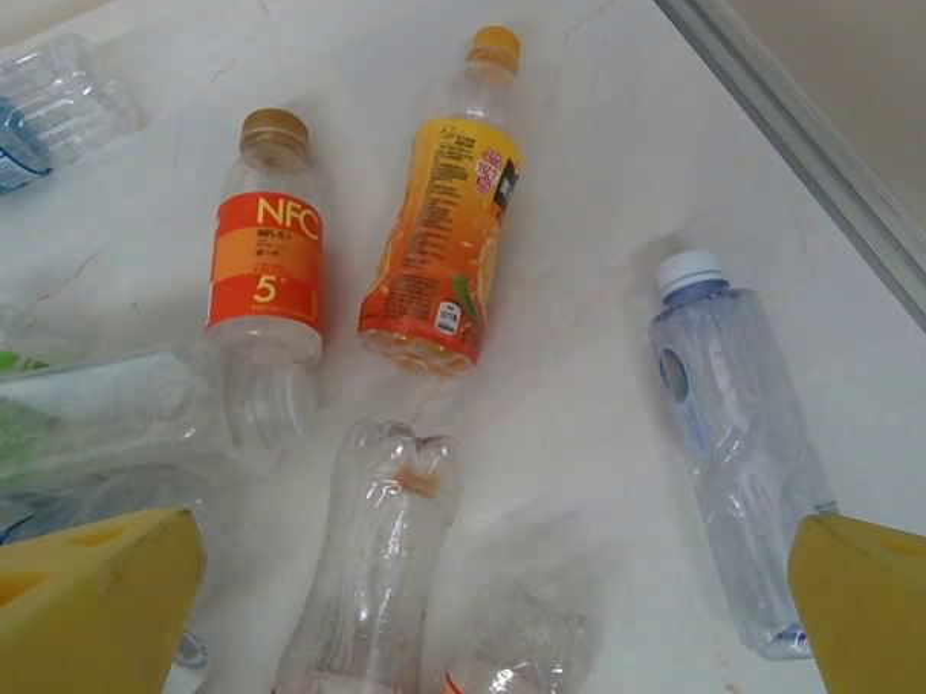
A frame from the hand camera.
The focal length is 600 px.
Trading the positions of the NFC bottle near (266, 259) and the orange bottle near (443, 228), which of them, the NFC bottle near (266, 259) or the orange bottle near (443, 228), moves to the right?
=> the NFC bottle
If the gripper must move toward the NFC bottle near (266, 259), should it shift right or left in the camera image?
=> left
